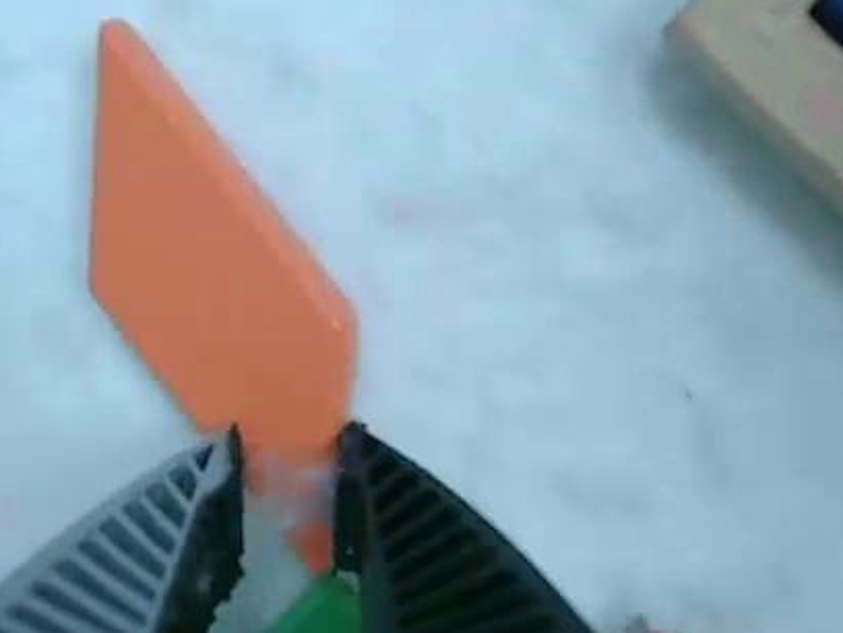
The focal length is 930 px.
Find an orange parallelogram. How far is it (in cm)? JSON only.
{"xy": [209, 261], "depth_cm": 11.7}
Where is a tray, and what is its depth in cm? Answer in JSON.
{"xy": [792, 71], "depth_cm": 10.2}
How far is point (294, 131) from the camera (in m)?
0.119
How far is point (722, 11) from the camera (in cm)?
10.3
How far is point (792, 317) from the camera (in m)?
0.110
